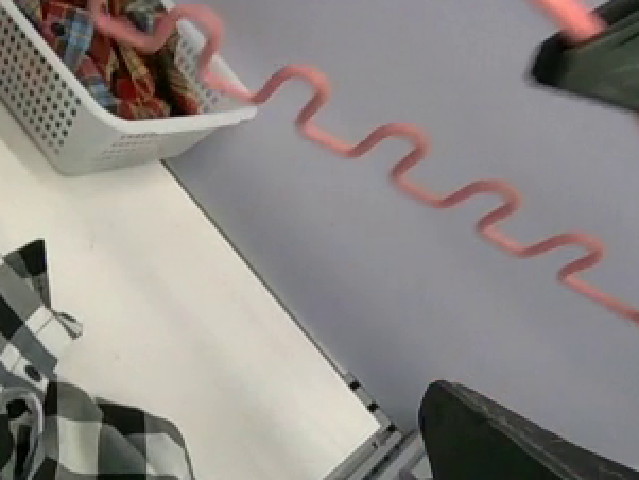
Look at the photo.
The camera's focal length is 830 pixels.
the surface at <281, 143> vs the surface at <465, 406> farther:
surface at <281, 143>
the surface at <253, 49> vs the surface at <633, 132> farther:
surface at <253, 49>
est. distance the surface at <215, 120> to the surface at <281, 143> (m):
0.117
